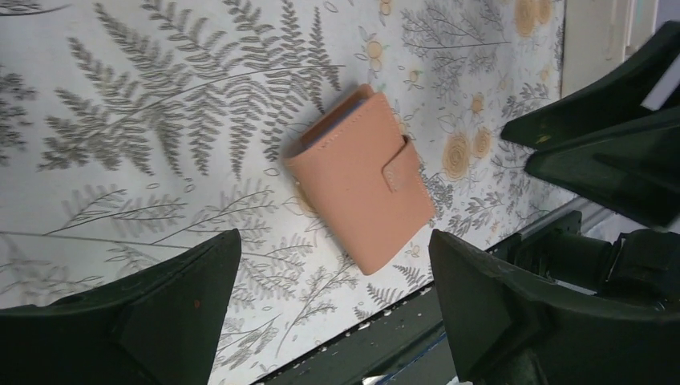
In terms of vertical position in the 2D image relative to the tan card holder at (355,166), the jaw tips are further down.
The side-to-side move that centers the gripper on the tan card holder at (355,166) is 0.010 meters to the right.
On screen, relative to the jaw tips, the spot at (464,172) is higher.
